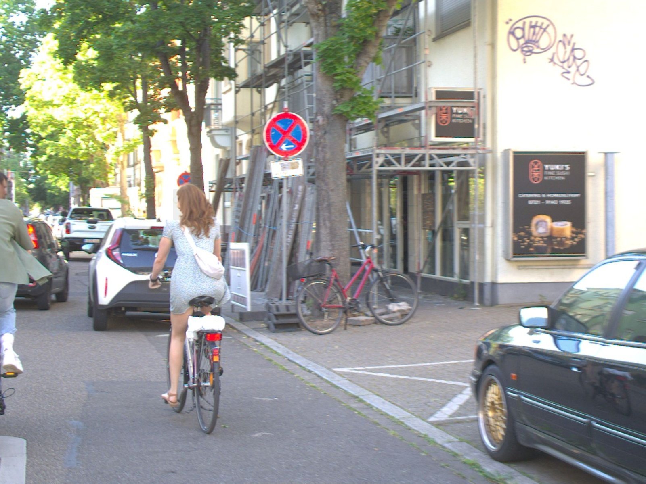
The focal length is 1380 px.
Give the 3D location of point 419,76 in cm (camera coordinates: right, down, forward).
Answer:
(170, -289, 2439)

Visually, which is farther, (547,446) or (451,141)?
(451,141)

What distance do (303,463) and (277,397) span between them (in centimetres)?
323

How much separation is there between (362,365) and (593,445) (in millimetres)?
7386

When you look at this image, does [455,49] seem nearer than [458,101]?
No

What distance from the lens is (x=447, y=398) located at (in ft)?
38.4

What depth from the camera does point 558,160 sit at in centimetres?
2018

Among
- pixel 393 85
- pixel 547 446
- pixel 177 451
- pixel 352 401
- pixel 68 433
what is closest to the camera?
pixel 547 446

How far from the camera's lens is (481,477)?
848 centimetres

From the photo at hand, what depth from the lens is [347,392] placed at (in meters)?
12.4

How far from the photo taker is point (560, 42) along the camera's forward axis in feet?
67.0

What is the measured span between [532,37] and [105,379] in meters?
10.00

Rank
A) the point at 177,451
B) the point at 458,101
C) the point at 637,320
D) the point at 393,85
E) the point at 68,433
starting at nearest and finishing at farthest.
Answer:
1. the point at 637,320
2. the point at 177,451
3. the point at 68,433
4. the point at 458,101
5. the point at 393,85

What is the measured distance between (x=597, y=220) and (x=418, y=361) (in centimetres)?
681

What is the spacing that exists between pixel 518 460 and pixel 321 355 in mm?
7055

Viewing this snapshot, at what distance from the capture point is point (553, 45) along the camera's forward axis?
20.4m

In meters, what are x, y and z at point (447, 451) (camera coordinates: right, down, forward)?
(0.84, 1.41, 9.35)

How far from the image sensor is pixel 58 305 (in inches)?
876

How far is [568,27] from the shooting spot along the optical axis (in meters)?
20.4

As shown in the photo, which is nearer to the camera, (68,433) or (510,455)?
(510,455)

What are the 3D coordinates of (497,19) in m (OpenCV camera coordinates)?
(2.59, -3.28, 20.52)

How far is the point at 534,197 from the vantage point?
20.2 m

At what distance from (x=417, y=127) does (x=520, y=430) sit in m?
17.2
